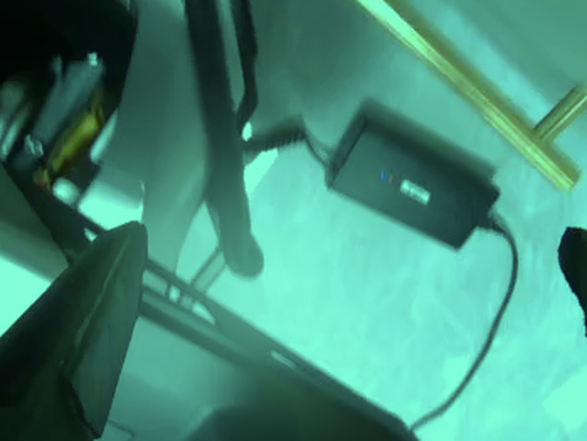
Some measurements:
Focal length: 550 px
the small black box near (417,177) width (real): 12 cm
